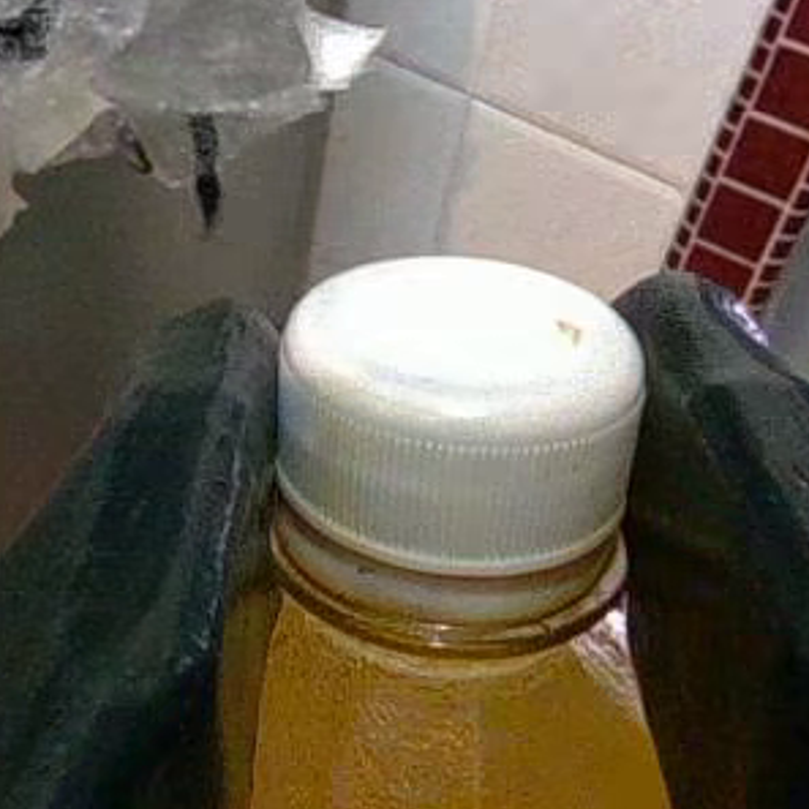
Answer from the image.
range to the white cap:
7.5 cm
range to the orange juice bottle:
8.5 cm
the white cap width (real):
2.6 cm
